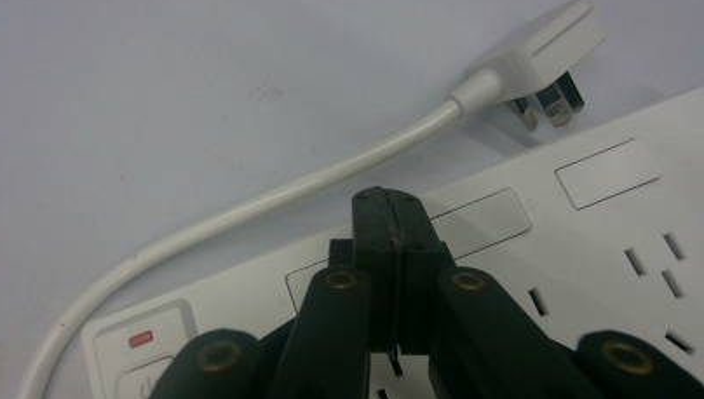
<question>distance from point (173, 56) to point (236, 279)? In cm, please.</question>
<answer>Just about 10.6cm.</answer>
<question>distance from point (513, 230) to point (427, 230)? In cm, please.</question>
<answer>Just about 4.5cm.</answer>
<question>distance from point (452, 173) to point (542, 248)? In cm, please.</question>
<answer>Just about 4.4cm.</answer>
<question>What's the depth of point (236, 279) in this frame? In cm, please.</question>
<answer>Roughly 11.1cm from the viewpoint.</answer>
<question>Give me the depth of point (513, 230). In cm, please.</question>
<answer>Its depth is about 11.1cm.</answer>
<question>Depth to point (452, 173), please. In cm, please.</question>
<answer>Depth: 14.3cm.</answer>
